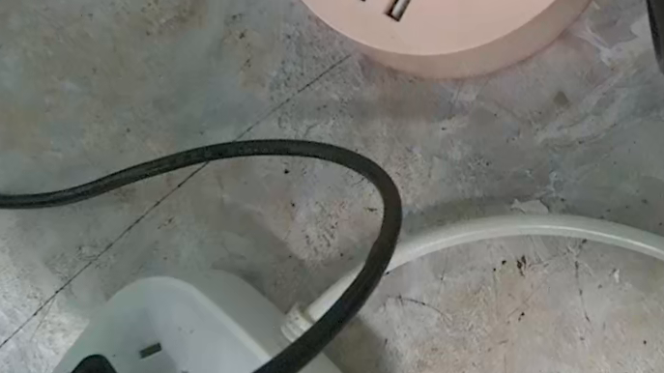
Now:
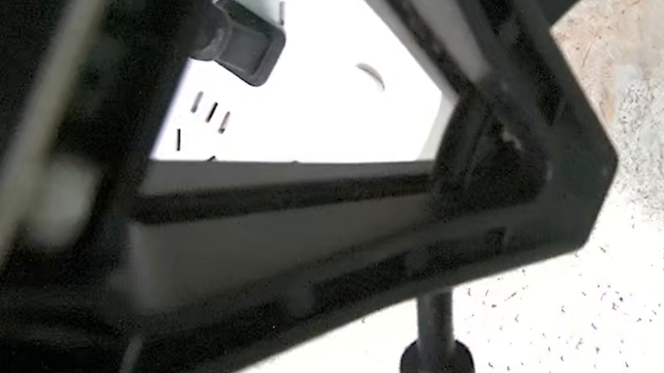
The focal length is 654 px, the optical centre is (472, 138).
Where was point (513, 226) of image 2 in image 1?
moved
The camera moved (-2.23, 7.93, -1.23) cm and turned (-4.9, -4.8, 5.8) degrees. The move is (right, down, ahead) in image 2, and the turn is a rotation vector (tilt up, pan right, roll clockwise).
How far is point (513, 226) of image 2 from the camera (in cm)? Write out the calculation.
Match in image 1: it moved, so can't triangulate
Depth by eye: about 8.2 cm
